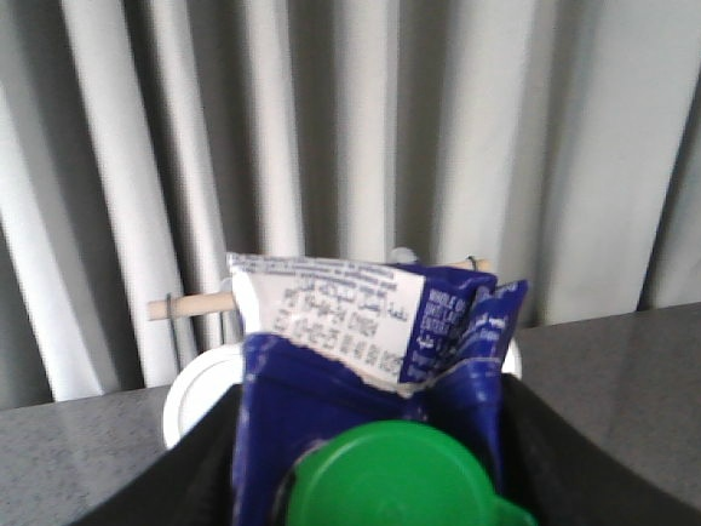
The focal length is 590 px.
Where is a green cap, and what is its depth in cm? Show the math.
Position in the image: (394, 502)
Opposite edges: (289, 501), (505, 501)
Apparent size = 505 - 289 = 216 px
Actual size ~ 3.0 cm
Depth = focal length * actual size / apparent size = 590 * 3.0 / 216 = 8.2 cm
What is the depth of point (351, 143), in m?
0.513
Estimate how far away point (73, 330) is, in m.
0.553
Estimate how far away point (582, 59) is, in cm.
55.8
